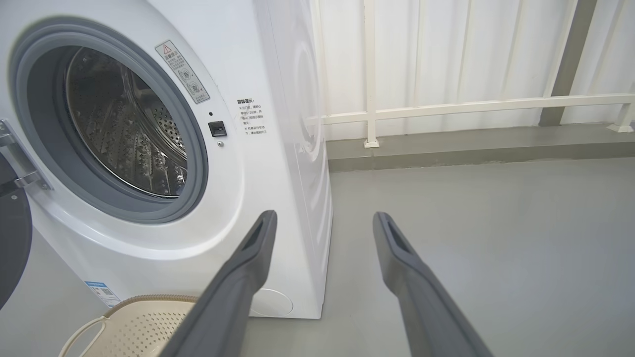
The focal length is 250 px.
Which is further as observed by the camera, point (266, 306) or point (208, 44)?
point (266, 306)

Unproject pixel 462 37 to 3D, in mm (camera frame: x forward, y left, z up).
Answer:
(935, -568, 550)

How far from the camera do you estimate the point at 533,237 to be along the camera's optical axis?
645 mm

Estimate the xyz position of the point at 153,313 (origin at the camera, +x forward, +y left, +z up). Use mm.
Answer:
(503, 351, -289)

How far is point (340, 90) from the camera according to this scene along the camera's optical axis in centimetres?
107.3

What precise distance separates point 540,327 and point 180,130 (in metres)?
0.734

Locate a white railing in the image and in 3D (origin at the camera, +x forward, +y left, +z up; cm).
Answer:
(447, 107), at (103.0, -55.1, 29.9)

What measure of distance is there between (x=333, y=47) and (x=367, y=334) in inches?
38.95

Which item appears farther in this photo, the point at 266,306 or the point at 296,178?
the point at 266,306

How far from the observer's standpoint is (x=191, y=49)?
28.7cm

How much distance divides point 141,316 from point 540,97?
1566 millimetres

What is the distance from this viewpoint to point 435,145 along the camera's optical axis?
1.074m

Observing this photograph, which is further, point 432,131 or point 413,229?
point 432,131

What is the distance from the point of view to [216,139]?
351 mm

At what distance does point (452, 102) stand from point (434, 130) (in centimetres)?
15.3

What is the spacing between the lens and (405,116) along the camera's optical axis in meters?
1.067

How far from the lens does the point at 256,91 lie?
292mm

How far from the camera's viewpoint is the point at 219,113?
329mm
